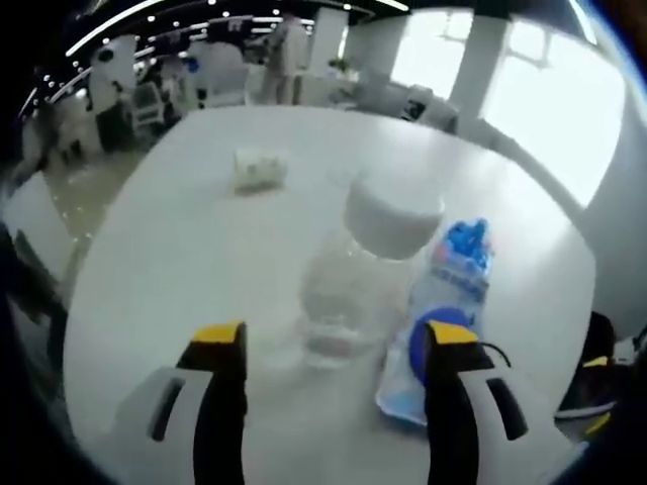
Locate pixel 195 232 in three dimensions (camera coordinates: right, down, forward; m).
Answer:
(-0.184, -0.007, 0.249)

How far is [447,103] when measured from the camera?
1.703 metres

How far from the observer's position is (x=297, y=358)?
17.6cm

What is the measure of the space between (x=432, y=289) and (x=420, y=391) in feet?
0.411

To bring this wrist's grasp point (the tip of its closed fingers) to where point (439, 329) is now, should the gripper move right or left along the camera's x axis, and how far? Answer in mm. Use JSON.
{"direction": "right", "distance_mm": 54}

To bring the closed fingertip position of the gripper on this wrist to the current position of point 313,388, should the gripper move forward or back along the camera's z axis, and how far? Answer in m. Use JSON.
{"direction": "forward", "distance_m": 0.034}

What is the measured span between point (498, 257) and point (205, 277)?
0.497 meters

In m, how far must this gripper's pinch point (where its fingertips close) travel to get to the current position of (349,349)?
0.088

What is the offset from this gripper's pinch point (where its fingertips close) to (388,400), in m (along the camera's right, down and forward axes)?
(0.051, 0.089, 0.016)

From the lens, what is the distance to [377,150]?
54.4 centimetres

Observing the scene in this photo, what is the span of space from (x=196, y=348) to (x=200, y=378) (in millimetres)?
23

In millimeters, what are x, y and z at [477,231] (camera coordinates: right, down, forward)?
(243, -11, 299)

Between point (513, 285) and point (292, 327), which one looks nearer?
point (292, 327)

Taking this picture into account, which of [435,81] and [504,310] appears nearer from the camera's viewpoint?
[504,310]

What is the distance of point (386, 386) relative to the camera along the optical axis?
0.520 ft

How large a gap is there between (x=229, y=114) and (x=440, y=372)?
81.4cm

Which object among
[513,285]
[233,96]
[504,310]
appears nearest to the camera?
[504,310]

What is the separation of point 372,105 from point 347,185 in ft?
6.333

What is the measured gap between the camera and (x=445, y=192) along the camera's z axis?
0.459 metres

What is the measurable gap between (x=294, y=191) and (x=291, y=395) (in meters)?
0.292

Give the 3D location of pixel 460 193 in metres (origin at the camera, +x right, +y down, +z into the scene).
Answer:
(0.336, -0.118, 0.482)

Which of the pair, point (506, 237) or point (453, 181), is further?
point (453, 181)

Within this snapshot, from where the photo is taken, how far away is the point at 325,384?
162 millimetres

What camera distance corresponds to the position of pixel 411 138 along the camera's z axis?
713 millimetres

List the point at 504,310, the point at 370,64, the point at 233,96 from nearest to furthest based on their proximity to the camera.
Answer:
the point at 504,310, the point at 233,96, the point at 370,64

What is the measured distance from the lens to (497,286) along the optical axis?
28.3 cm

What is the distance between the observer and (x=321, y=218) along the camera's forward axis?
1.021 ft
